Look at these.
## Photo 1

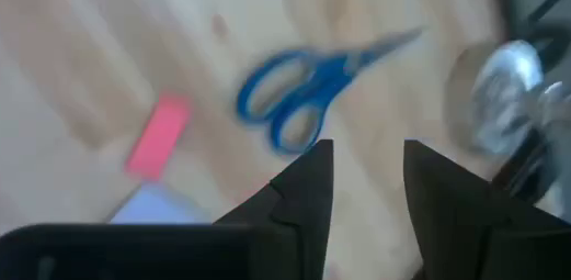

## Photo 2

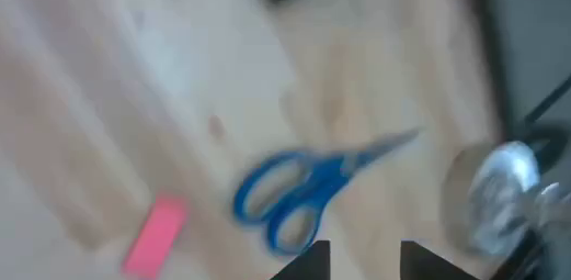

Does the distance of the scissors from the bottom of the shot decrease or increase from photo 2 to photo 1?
Increase
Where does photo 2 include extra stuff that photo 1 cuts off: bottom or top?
Top
